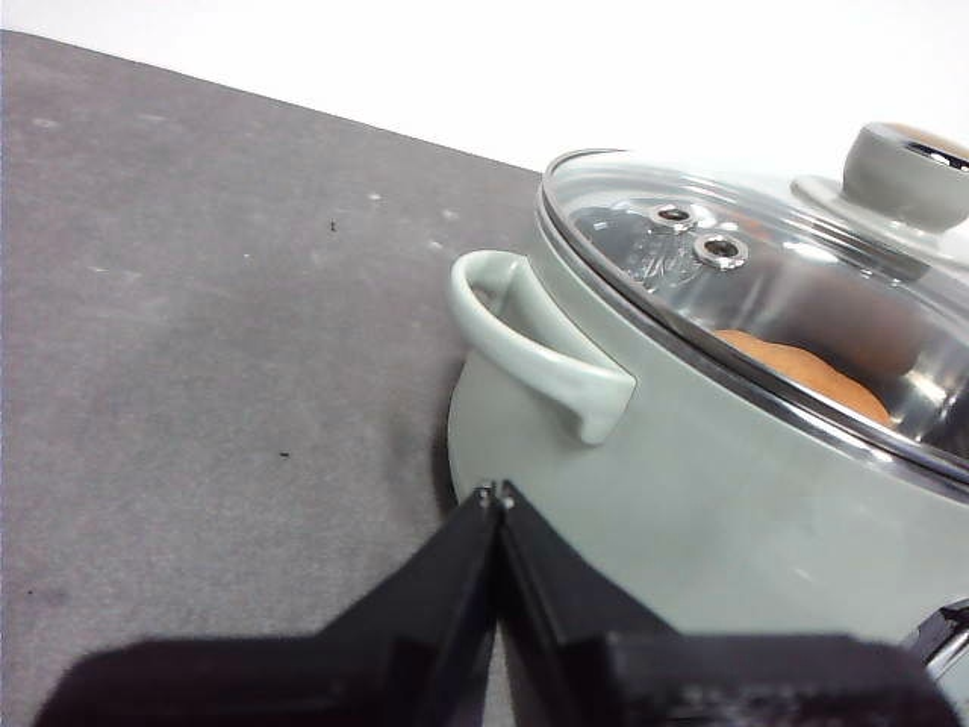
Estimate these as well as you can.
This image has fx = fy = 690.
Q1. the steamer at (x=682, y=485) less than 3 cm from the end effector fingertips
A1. No

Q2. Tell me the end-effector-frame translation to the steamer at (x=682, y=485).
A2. 5.2 cm right, then 2.8 cm down, then 5.4 cm forward

